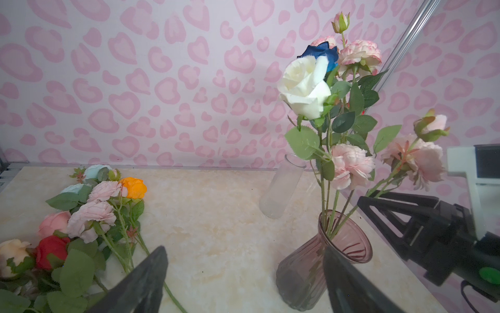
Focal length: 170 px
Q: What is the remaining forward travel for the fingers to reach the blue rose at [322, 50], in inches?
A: About 9.8 in
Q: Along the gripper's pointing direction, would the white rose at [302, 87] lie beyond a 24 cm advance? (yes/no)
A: No
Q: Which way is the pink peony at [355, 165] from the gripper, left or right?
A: Right
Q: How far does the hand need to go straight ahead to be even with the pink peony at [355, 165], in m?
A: About 0.153 m
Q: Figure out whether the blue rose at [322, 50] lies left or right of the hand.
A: Right
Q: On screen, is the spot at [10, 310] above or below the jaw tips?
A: Below
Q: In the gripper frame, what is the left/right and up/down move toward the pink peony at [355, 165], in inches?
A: Right: 6.4 in, then down: 1.4 in
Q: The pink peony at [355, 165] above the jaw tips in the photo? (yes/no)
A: Yes
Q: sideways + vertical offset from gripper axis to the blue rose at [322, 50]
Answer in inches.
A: Right: 5.0 in, then up: 4.1 in
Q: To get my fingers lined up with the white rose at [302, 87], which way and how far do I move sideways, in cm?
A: Right: 5.9 cm
